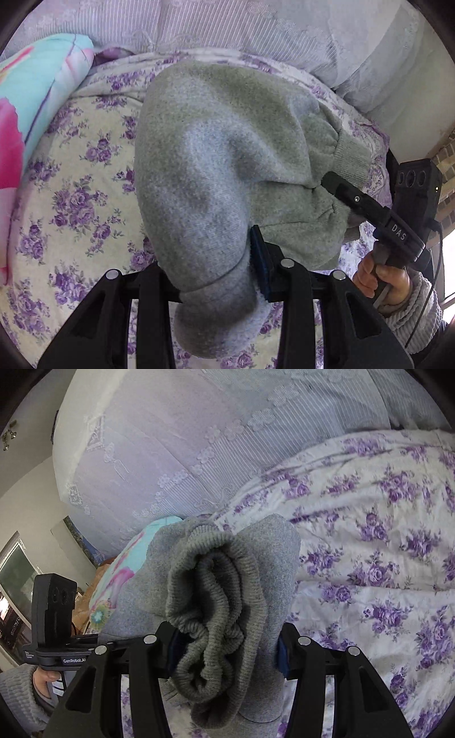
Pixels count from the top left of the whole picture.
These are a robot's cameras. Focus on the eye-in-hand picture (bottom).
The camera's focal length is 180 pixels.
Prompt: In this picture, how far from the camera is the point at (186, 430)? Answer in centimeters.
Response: I'd say 30.6 centimeters.

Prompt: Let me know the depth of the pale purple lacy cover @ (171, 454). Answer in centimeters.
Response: 37.2 centimeters.

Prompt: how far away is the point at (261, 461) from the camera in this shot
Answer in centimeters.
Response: Roughly 28.8 centimeters.

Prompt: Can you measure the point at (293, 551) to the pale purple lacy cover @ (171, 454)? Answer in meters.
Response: It comes to 0.425 meters.

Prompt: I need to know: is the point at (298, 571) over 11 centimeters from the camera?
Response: Yes

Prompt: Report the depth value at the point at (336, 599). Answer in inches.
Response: That's 7.4 inches.

